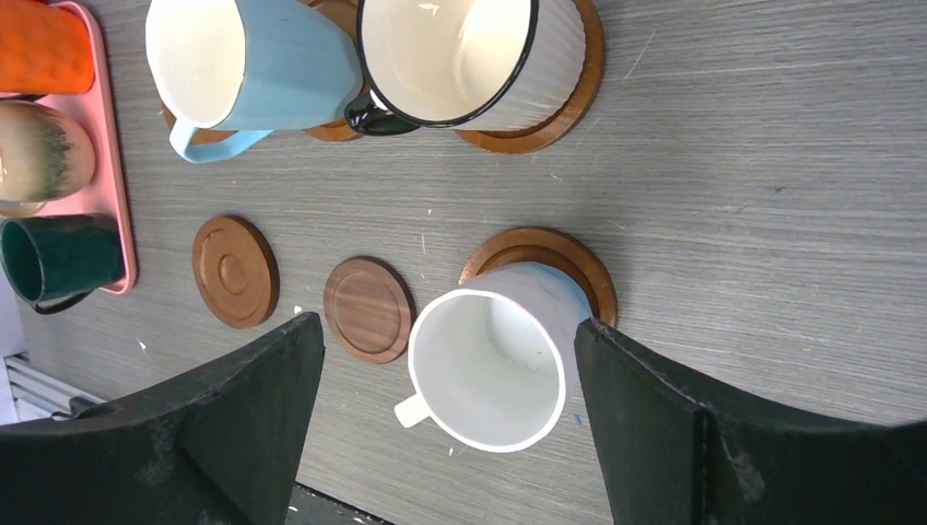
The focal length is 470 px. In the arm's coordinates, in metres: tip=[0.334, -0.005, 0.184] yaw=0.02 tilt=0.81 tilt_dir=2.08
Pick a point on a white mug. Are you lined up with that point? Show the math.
White mug: at (493, 374)
Going straight down, the gripper lands at: (569, 253)
Gap right in the image ~ -0.042 m
Gap up in the image ~ -0.080 m
Image right, in the arm's axes = (cos(yaw), sin(yaw)) = (cos(0.02), sin(0.02)) = (1.000, 0.020)
Image up, in the arm's axes = (-sin(yaw), cos(yaw)) = (-0.020, 1.000)
Move = gap right * image right + gap up * image up = -0.042 * (1.000, 0.020) + (-0.080) * (-0.020, 1.000) = (-0.040, -0.081) m
New position = tip + move = (0.334, -0.005) + (-0.040, -0.081) = (0.294, -0.086) m
Length of the move = sqrt((-0.040)**2 + (-0.081)**2) = 0.090 m
Lined up (within 0.02 m)? 0.090 >= 0.02, so no
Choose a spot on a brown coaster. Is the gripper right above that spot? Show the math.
Brown coaster: at (526, 141)
Going straight down, the gripper lands at: (569, 253)
Gap right in the image ~ -0.029 m
Gap up in the image ~ 0.069 m
Image right, in the arm's axes = (cos(yaw), sin(yaw)) = (cos(0.02), sin(0.02)) = (1.000, 0.020)
Image up, in the arm's axes = (-sin(yaw), cos(yaw)) = (-0.020, 1.000)
Move = gap right * image right + gap up * image up = -0.029 * (1.000, 0.020) + 0.069 * (-0.020, 1.000) = (-0.030, 0.068) m
New position = tip + move = (0.334, -0.005) + (-0.030, 0.068) = (0.304, 0.063) m
Length of the move = sqrt((-0.030)**2 + 0.068**2) = 0.074 m
Lined up (within 0.02 m)? 0.074 >= 0.02, so no
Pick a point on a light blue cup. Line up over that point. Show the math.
Light blue cup: at (253, 60)
Going straight down, the gripper lands at: (569, 253)
Gap right in the image ~ -0.139 m
Gap up in the image ~ 0.106 m
Image right, in the arm's axes = (cos(yaw), sin(yaw)) = (cos(0.02), sin(0.02)) = (1.000, 0.020)
Image up, in the arm's axes = (-sin(yaw), cos(yaw)) = (-0.020, 1.000)
Move = gap right * image right + gap up * image up = -0.139 * (1.000, 0.020) + 0.106 * (-0.020, 1.000) = (-0.141, 0.103) m
New position = tip + move = (0.334, -0.005) + (-0.141, 0.103) = (0.193, 0.098) m
Length of the move = sqrt((-0.141)**2 + 0.103**2) = 0.175 m
Lined up already (within 0.02 m)? 0.175 >= 0.02, so no
